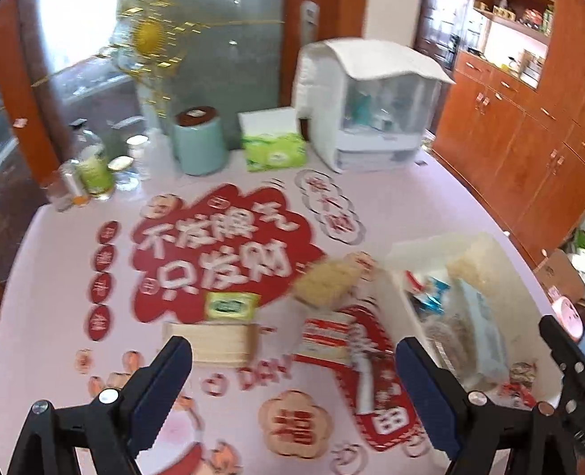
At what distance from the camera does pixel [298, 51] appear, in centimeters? Approx. 53.6 centimeters.
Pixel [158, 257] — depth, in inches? Approx. 16.8 inches.
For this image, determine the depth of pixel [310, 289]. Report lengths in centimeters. Approx. 36.5 centimeters.
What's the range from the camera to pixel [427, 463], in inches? Approx. 8.9 inches.
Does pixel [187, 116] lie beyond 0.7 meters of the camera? No.
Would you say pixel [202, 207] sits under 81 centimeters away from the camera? Yes.
